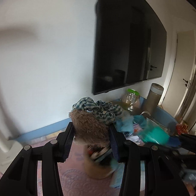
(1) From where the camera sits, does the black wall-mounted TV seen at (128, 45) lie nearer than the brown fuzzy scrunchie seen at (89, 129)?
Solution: no
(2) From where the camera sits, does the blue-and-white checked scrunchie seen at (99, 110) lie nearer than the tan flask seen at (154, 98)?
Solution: yes
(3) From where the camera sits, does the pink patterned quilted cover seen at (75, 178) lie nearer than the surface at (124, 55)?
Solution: yes
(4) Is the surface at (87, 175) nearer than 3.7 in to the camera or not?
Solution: no
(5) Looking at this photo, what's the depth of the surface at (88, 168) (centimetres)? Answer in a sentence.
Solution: In this image, the depth of the surface at (88, 168) is roughly 16.8 cm.
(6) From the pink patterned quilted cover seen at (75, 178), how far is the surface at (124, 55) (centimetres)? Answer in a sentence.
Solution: The estimated distance from the surface at (124, 55) to the pink patterned quilted cover seen at (75, 178) is 44.0 cm.
